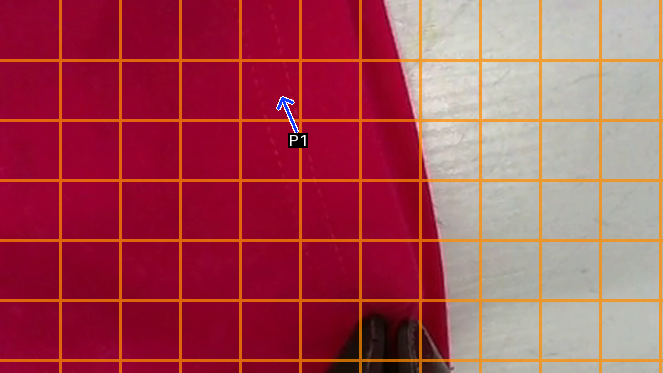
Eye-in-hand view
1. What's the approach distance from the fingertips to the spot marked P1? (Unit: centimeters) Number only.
3.2
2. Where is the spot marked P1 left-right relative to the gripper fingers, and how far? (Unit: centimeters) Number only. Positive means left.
2.3
